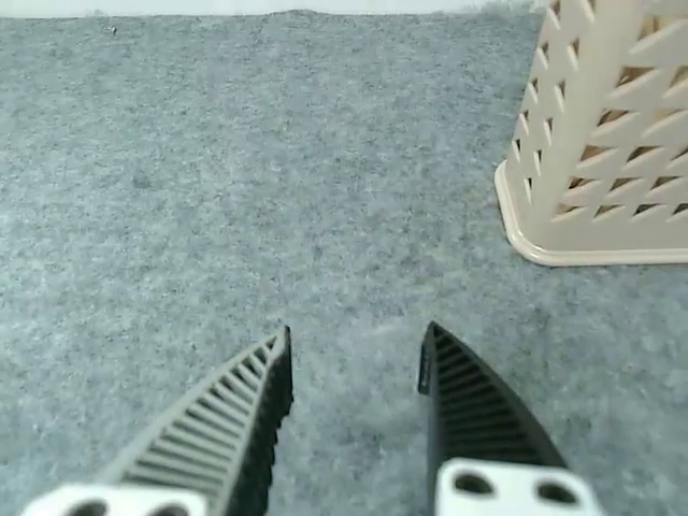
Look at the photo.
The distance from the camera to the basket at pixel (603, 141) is 0.179 m.
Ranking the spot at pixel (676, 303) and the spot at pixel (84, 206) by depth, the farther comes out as the spot at pixel (84, 206).
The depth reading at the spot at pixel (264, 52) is 0.348 m.
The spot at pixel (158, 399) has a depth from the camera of 0.198 m.
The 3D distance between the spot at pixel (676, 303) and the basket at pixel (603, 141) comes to 0.080 m.
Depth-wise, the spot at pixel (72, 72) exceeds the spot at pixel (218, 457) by 0.277 m.
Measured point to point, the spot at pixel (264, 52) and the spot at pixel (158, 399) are 0.255 m apart.
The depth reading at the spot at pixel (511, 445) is 0.085 m.
